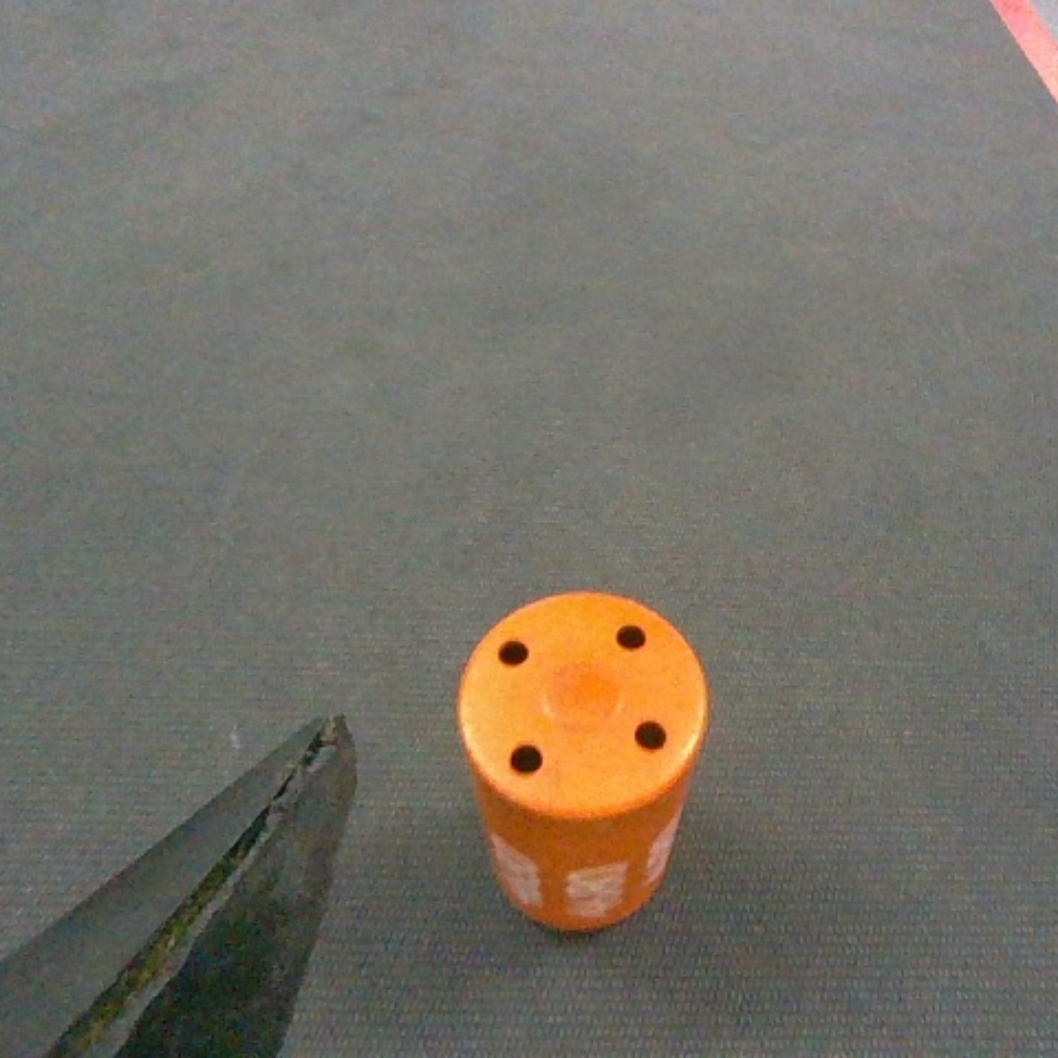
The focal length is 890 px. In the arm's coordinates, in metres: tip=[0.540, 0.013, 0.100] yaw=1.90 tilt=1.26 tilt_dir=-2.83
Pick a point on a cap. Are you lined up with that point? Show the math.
Cap: at (580, 757)
Where the gripper would land, going straight down: (644, 1032)
Gap right in the picture: about -0.016 m
Gap up in the picture: about 0.021 m
Picture right, in the arm's axes = (cos(yaw), sin(yaw)) = (cos(1.90), sin(1.90)) = (-0.323, 0.946)
Picture up, in the arm's axes = (-sin(yaw), cos(yaw)) = (-0.946, -0.323)
Move = gap right * picture right + gap up * picture up = -0.016 * (-0.323, 0.946) + 0.021 * (-0.946, -0.323) = (-0.015, -0.022) m
Target = tip + move = (0.540, 0.013) + (-0.015, -0.022) = (0.525, -0.009) m
Distance to move = sqrt((-0.015)^2 + (-0.022)^2) = 0.027 m
Lined up (within 0.02 m)? 0.027 >= 0.02, so no
